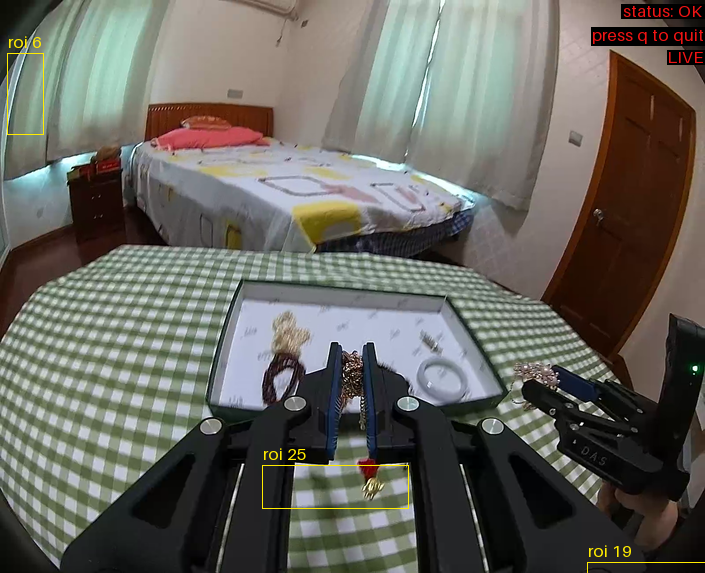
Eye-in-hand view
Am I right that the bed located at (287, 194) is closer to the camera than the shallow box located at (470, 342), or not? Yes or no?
no
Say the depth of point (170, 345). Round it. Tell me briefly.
27 centimeters.
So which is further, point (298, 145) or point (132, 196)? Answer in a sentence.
Point (298, 145), it's more distant.
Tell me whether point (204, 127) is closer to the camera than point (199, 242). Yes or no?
no
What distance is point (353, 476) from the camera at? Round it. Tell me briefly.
Looks like 20 centimeters.
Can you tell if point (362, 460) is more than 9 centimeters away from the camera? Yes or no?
yes
